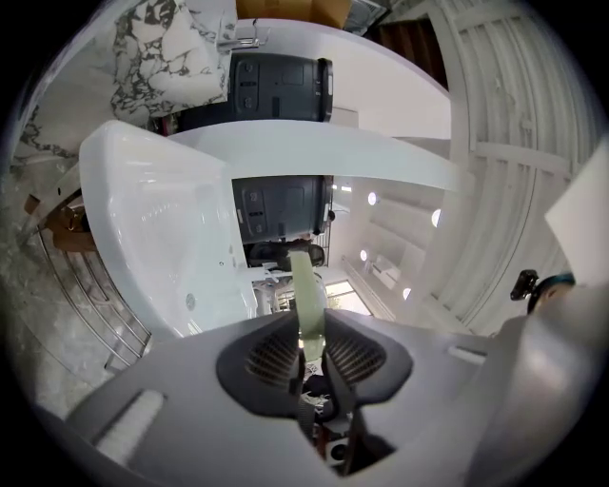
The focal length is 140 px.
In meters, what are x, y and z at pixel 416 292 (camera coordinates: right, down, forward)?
(1.583, 0.703, 1.702)

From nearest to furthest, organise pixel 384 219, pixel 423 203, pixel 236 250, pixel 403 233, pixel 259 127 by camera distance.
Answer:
1. pixel 259 127
2. pixel 236 250
3. pixel 423 203
4. pixel 403 233
5. pixel 384 219

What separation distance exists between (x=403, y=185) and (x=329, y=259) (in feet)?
15.305

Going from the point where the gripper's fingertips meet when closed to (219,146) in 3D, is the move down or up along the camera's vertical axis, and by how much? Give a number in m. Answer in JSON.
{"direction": "up", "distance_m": 0.396}

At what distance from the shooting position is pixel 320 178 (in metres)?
0.839

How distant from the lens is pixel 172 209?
0.246 meters

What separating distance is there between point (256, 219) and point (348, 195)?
585.0cm

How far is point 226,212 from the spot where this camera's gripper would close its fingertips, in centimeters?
47.7

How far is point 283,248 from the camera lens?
138.7 cm

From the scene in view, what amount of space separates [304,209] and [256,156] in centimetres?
51.9

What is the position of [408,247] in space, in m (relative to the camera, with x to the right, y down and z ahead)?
(3.743, 0.157, 4.575)

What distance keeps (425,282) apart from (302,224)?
183.3 centimetres

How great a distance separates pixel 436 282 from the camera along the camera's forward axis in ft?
4.712

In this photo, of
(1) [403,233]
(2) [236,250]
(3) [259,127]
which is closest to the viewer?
(3) [259,127]

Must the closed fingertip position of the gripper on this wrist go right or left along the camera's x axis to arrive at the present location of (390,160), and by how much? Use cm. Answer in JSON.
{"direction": "right", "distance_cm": 40.5}

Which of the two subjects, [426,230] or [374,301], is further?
[374,301]

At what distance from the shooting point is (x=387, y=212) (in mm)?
5330

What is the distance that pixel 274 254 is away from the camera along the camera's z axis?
134.4cm

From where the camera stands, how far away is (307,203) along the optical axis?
0.916m

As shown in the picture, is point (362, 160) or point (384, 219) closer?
point (362, 160)

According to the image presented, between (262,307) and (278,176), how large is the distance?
48.38 inches

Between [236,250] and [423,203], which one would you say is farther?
[423,203]

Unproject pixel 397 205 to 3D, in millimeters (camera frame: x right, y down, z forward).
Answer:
(3492, -1436, 4852)

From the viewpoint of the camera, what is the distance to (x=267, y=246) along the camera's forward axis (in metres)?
1.338

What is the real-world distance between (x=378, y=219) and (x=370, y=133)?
6090 millimetres

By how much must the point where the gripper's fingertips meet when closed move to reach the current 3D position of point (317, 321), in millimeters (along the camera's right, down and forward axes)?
(1, 5, -10)

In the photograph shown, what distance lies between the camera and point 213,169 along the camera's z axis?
0.351 metres
